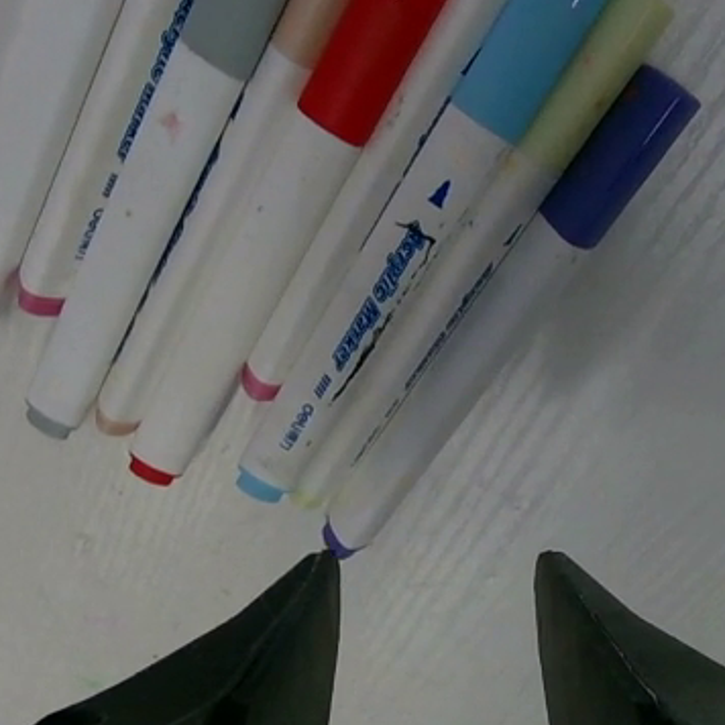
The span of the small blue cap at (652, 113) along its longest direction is 0.03 m.
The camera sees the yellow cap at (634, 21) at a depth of 0.13 m.
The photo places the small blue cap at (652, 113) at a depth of 0.13 m.
